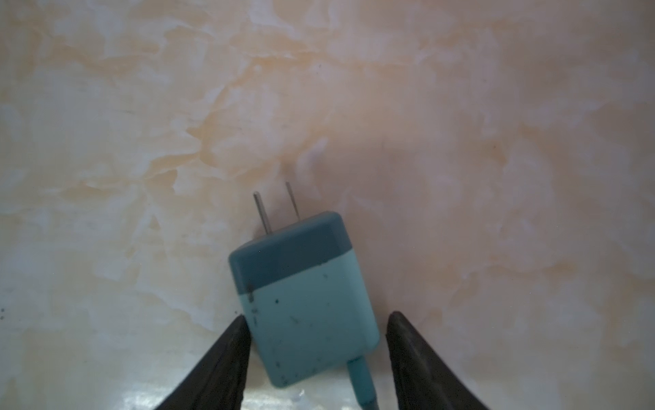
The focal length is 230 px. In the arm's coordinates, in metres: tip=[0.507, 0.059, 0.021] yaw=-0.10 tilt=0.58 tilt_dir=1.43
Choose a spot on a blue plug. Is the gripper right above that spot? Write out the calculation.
Blue plug: at (301, 301)
Spot straight below the gripper: (315, 326)
Error right in the picture: about -0.006 m
Error up in the picture: about 0.016 m
Picture right, in the arm's axes = (cos(yaw), sin(yaw)) = (cos(-0.10), sin(-0.10)) = (0.995, -0.100)
Picture up, in the arm's axes = (-sin(yaw), cos(yaw)) = (0.100, 0.995)
Move = error right * picture right + error up * picture up = -0.006 * (0.995, -0.100) + 0.016 * (0.100, 0.995) = (-0.004, 0.017) m
Target = tip + move = (0.507, 0.059) + (-0.004, 0.017) = (0.503, 0.076) m
Length of the move = sqrt((-0.004)^2 + 0.017^2) = 0.017 m
Lined up (within 0.02 m)? 0.017 < 0.02, so yes
